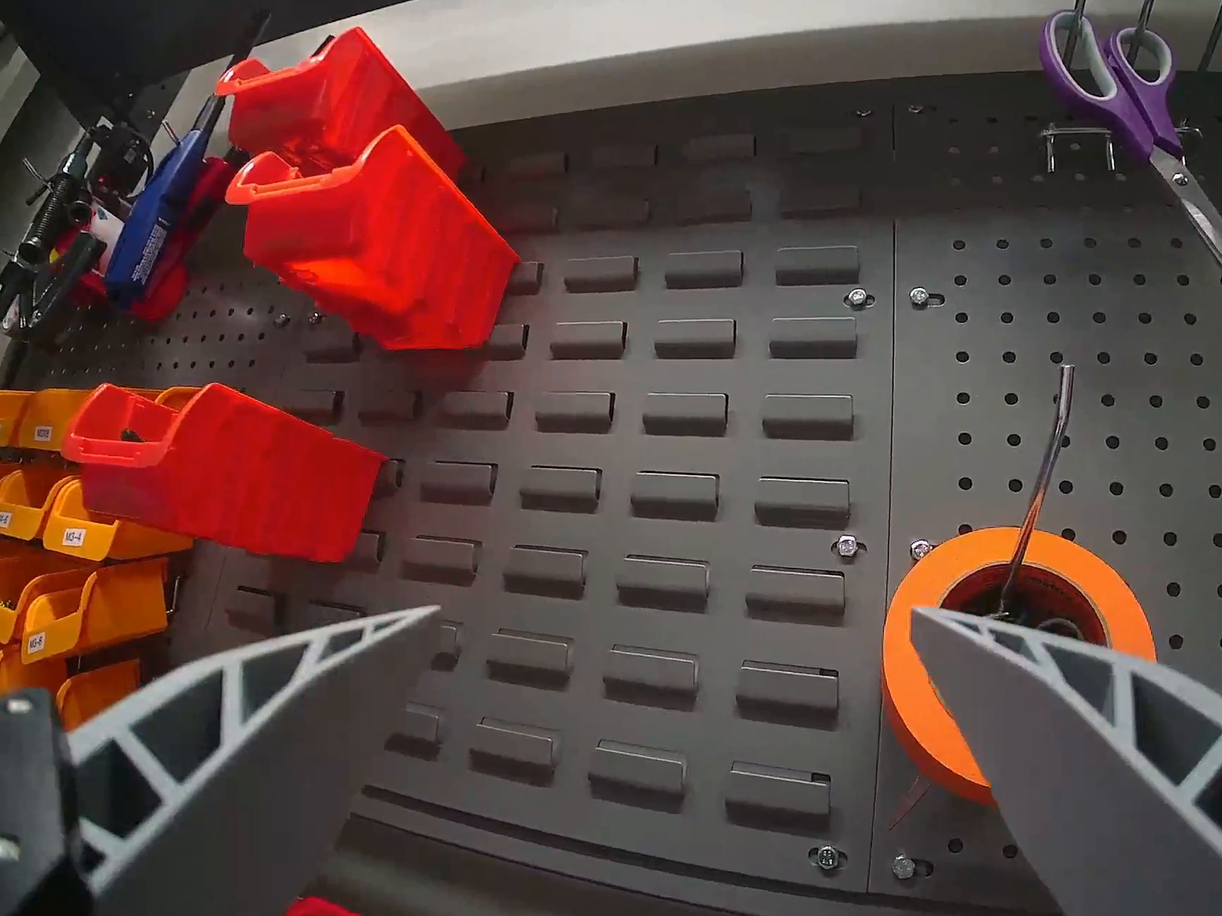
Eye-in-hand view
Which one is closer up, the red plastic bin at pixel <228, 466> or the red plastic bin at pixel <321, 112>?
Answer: the red plastic bin at pixel <228, 466>
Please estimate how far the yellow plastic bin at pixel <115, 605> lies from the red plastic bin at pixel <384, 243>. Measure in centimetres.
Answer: 31.6 centimetres
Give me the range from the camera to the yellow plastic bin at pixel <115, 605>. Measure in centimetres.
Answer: 41.5 centimetres
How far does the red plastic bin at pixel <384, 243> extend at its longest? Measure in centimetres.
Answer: 17.0 centimetres
